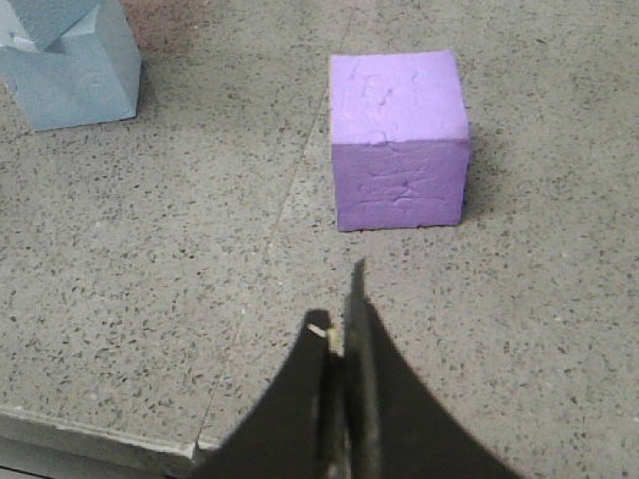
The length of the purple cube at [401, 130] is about 8 cm.
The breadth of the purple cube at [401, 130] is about 6 cm.
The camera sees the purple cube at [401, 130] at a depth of 25 cm.
